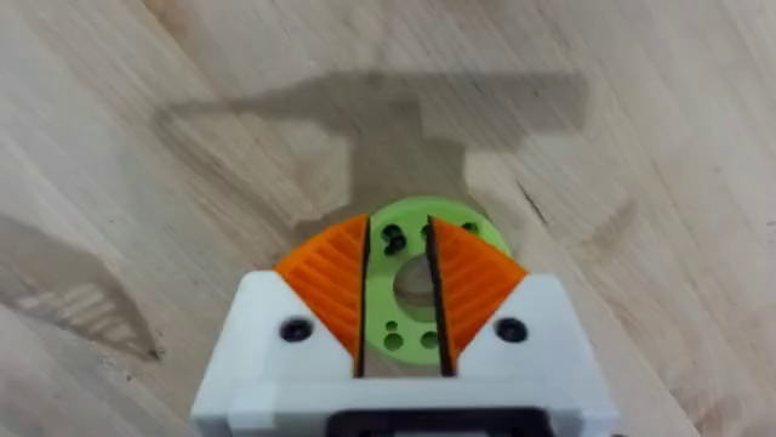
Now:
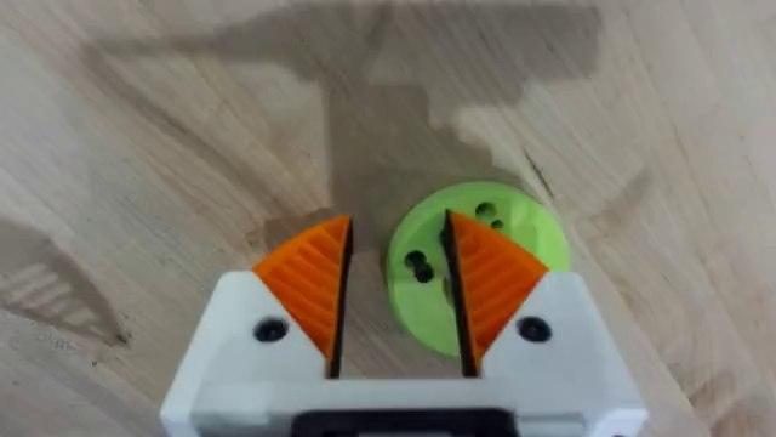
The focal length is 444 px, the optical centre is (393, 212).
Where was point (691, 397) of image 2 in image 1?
[697, 424]
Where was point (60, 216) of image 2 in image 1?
[111, 241]
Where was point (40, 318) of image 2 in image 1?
[85, 334]
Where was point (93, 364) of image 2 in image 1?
[128, 379]
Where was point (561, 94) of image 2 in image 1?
[549, 132]
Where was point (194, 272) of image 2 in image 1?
[223, 292]
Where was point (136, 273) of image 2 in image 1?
[172, 293]
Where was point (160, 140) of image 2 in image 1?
[201, 174]
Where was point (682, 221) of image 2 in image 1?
[669, 247]
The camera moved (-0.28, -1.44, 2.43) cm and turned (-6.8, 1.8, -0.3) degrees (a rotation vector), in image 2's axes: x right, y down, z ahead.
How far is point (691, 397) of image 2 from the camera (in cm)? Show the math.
Same point in image 1: (697, 424)
Lens distortion: small
Without the rotation = (697, 424) rotated by (6.8, -1.8, 0.3) degrees = (663, 360)
Parallax in y = 360 - 397 = -37 px
Pixels from centre = 360 - 212 = 148 px
Depth = (focal length * move down - pixels from centre * move ahead) / parallax = (444 * (-1.44) - 148 * 2.43) / (-37) = (-639.36 - 359.64) / (-37) = -999 / (-37) = 27.0 cm
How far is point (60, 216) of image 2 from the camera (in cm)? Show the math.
Same point in image 1: (111, 241)
Lens distortion: small
Without the rotation = (111, 241) rotated by (6.8, -1.8, 0.3) degrees = (91, 187)
Parallax in x = 91 - 60 = 31 px
Pixels from centre = 91 - 393 = -302 px
Depth = (focal length * move right - pixels from centre * move ahead) / parallax = (444 * (-0.28) - (-302) * 2.43) / 31 = (-124.32 - (-733.86)) / 31 = 609.54 / 31 = 19.7 cm
